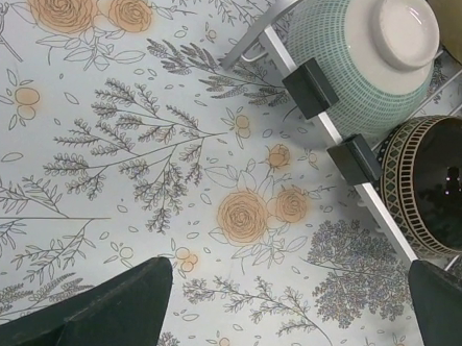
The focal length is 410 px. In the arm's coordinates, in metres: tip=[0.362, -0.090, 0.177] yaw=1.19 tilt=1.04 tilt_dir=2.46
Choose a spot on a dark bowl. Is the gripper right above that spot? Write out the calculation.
Dark bowl: at (448, 189)
Going straight down, the gripper lands at: (190, 262)
Offset right in the image ~ 0.143 m
Offset up in the image ~ 0.050 m
Image right, in the arm's axes = (cos(yaw), sin(yaw)) = (cos(1.19), sin(1.19)) = (0.372, 0.928)
Image up, in the arm's axes = (-sin(yaw), cos(yaw)) = (-0.928, 0.372)
Move = offset right * image right + offset up * image up = 0.143 * (0.372, 0.928) + 0.050 * (-0.928, 0.372) = (0.007, 0.151) m
Goal = tip + move = (0.362, -0.090) + (0.007, 0.151) = (0.369, 0.061) m
Length of the move = sqrt(0.007**2 + 0.151**2) = 0.151 m
Lined up (within 0.02 m)? 0.151 >= 0.02, so no
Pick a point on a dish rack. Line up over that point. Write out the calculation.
Dish rack: at (263, 35)
Going straight down, the gripper lands at: (190, 262)
Offset right in the image ~ 0.024 m
Offset up in the image ~ 0.138 m
Image right, in the arm's axes = (cos(yaw), sin(yaw)) = (cos(1.19), sin(1.19)) = (0.372, 0.928)
Image up, in the arm's axes = (-sin(yaw), cos(yaw)) = (-0.928, 0.372)
Move = offset right * image right + offset up * image up = 0.024 * (0.372, 0.928) + 0.138 * (-0.928, 0.372) = (-0.119, 0.074) m
Goal = tip + move = (0.362, -0.090) + (-0.119, 0.074) = (0.243, -0.016) m
Length of the move = sqrt((-0.119)**2 + 0.074**2) = 0.140 m
Already lined up (within 0.02 m)? 0.140 >= 0.02, so no
